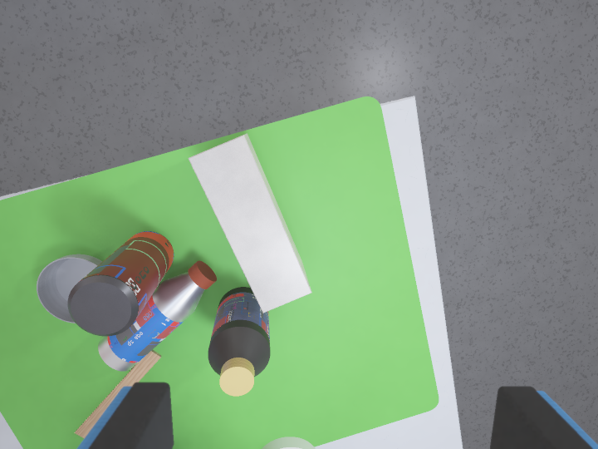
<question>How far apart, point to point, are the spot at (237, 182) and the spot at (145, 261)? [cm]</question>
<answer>11.4 centimetres</answer>
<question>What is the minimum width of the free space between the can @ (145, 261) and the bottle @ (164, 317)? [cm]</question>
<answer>0.5 centimetres</answer>
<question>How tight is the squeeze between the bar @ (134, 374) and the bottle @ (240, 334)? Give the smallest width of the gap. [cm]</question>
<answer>8.6 centimetres</answer>
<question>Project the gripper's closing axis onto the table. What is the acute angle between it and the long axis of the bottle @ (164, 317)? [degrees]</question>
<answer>43°</answer>
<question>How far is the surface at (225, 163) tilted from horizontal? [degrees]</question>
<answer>0°</answer>
